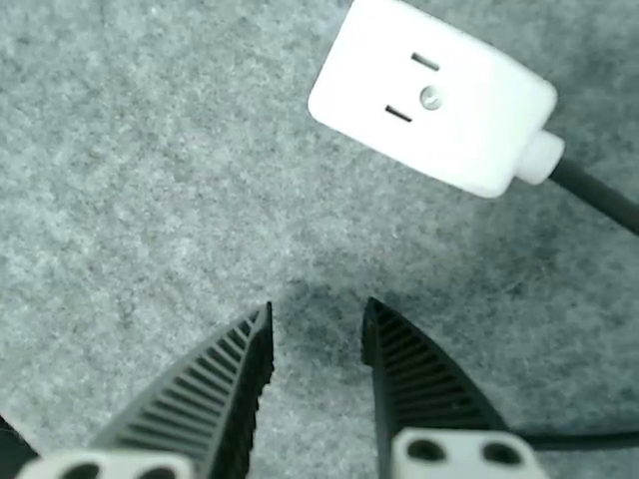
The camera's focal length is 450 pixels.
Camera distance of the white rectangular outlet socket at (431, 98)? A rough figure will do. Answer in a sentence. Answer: The white rectangular outlet socket at (431, 98) appears at a camera distance of 4 inches.
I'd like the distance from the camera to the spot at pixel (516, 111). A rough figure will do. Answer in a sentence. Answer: The camera sees the spot at pixel (516, 111) at a depth of 4 inches.
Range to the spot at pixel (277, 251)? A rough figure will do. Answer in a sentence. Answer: The distance from the camera to the spot at pixel (277, 251) comes out to 5 inches.
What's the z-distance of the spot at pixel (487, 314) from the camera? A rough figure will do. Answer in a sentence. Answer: Relative to the camera, the spot at pixel (487, 314) sits at a depth of 5 inches.
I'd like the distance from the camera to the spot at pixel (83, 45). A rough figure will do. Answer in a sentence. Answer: The distance from the camera to the spot at pixel (83, 45) comes out to 4 inches.
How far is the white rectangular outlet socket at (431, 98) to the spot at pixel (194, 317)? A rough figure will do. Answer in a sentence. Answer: distance from the white rectangular outlet socket at (431, 98) to the spot at pixel (194, 317) is roughly 3 inches
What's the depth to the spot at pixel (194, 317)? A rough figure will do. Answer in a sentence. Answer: The camera is separated from the spot at pixel (194, 317) by 5 inches.
